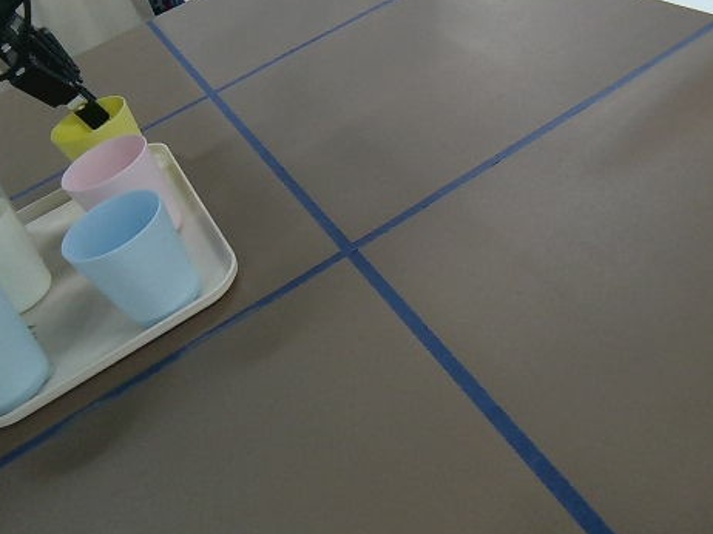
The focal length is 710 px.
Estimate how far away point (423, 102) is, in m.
0.68
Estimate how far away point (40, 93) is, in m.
0.63
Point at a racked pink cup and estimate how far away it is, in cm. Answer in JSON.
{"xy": [121, 164], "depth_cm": 62.0}
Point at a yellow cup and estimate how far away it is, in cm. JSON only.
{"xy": [73, 136], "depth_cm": 67.9}
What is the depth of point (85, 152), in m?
0.62
